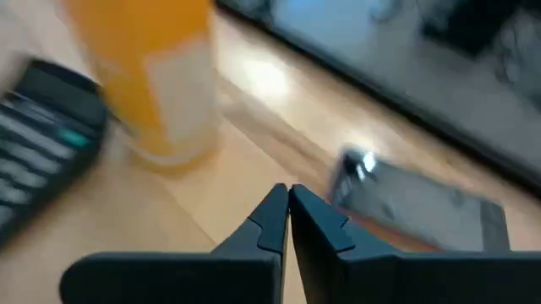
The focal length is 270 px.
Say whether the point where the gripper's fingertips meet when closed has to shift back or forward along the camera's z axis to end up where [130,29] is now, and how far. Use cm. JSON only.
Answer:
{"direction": "forward", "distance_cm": 3.0}

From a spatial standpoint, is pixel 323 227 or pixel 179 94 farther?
pixel 179 94

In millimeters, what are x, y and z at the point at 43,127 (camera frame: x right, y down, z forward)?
(-186, -19, 225)

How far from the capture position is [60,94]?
0.24 meters

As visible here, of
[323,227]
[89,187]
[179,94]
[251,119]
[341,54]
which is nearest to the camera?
[323,227]

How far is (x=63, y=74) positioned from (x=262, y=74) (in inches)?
8.09

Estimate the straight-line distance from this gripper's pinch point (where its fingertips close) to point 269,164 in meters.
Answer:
0.16

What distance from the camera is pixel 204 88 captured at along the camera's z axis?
0.20 m

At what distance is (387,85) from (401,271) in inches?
13.76

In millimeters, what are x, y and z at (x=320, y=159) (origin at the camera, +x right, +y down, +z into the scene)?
(52, 8, 275)

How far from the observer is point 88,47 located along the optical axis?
15.4 cm

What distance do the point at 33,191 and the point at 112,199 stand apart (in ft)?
0.18

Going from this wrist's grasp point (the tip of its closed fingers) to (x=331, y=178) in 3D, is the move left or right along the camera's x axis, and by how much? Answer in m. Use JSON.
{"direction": "right", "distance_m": 0.050}

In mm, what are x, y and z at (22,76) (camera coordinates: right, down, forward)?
(-220, -67, 242)

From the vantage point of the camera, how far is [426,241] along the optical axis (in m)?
0.23

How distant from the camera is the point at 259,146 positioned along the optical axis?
10.91 inches

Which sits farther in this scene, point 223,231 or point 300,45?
point 300,45

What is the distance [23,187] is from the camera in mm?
204

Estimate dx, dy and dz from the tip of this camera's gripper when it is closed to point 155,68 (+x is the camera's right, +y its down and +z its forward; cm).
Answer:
(-7.6, -6.7, 5.0)

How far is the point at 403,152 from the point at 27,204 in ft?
1.10

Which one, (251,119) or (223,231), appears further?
(251,119)

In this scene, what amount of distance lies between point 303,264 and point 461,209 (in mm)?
240

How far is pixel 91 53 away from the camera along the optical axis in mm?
156

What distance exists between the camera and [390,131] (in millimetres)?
308

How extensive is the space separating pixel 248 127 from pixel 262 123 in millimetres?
16

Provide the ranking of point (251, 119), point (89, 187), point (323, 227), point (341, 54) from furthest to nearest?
point (341, 54)
point (251, 119)
point (89, 187)
point (323, 227)

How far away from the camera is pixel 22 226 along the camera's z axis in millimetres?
201
